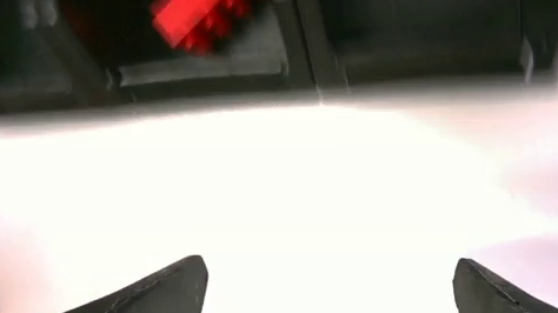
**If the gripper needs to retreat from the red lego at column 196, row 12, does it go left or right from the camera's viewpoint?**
right

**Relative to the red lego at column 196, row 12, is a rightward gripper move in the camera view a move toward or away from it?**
away from

